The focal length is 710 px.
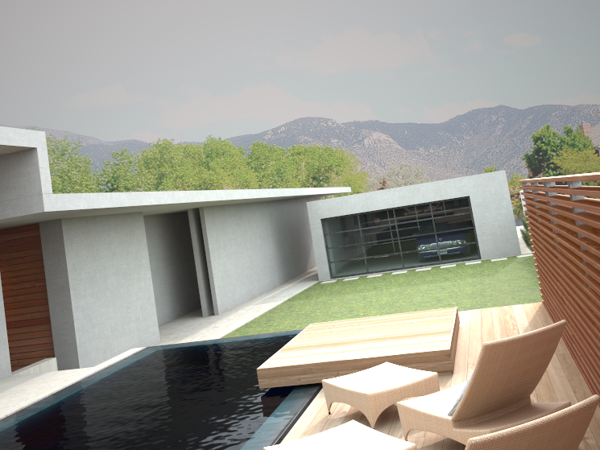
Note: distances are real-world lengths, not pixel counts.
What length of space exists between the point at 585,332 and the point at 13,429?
19.0 ft

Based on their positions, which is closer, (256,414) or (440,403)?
(440,403)

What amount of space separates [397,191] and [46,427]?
1814 centimetres

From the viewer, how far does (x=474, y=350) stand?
8.07m

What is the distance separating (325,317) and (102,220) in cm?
541

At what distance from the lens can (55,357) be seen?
12.4 meters

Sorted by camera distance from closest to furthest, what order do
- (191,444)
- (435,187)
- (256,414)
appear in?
(191,444) < (256,414) < (435,187)

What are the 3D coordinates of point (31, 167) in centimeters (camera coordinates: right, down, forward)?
(-382, -81, 998)

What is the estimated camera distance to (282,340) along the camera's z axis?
34.7ft

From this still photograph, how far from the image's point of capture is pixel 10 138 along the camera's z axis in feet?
30.8

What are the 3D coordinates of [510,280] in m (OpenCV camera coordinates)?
(5.11, 1.32, 17.81)

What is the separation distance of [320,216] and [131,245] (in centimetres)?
1061

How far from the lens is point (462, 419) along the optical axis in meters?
4.93

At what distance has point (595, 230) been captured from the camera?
14.4 feet

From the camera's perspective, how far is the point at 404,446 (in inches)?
179

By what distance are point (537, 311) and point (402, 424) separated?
4899 mm

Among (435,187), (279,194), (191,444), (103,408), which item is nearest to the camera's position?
(191,444)

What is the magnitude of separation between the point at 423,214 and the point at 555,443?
2155 cm

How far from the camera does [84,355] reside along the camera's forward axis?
1325 cm

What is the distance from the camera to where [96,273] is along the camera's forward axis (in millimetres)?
13955

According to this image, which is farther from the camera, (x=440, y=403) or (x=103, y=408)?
(x=103, y=408)

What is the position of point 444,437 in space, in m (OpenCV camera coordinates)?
(1.05, 1.54, 5.47)

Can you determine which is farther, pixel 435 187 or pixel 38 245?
pixel 435 187
